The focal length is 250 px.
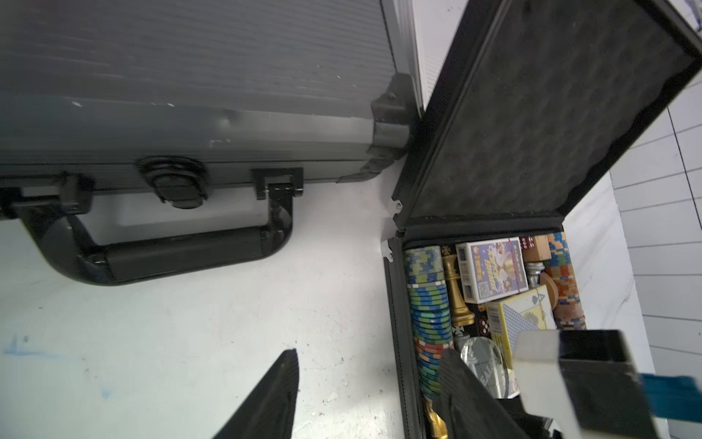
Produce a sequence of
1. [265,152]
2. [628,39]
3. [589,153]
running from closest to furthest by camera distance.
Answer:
[265,152] < [628,39] < [589,153]

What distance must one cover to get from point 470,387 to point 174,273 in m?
0.190

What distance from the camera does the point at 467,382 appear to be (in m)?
0.072

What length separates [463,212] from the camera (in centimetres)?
26.5

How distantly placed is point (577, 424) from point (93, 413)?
26.3 centimetres

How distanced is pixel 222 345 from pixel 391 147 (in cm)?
18.6

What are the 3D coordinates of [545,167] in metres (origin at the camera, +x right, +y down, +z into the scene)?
(0.200, -0.052, 0.263)

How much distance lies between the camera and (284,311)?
0.679ft

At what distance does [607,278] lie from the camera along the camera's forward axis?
1.559 ft

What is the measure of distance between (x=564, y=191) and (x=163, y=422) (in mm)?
448

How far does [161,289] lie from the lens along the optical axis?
0.174 meters

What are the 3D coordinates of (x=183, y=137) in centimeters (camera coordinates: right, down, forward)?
(-9.0, -4.0, 12.6)

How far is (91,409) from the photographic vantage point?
0.490 ft

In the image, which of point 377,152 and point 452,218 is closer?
point 377,152

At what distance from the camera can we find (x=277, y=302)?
0.675ft

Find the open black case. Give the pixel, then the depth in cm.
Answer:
(532, 114), 20.2 cm

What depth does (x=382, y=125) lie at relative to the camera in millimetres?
166

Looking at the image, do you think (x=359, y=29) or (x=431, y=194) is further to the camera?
(x=431, y=194)
